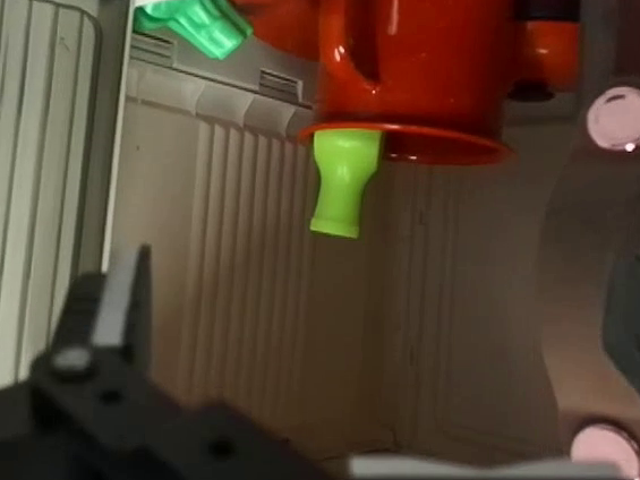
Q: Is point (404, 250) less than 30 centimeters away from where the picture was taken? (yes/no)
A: No.
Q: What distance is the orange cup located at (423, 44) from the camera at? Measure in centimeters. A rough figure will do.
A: 34 centimeters.
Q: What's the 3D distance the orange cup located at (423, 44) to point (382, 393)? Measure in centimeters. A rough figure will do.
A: 29 centimeters.
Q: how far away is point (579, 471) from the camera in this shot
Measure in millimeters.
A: 105 millimeters.
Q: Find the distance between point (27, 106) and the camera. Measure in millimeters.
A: 321 millimeters.
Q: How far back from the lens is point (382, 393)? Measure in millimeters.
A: 560 millimeters.
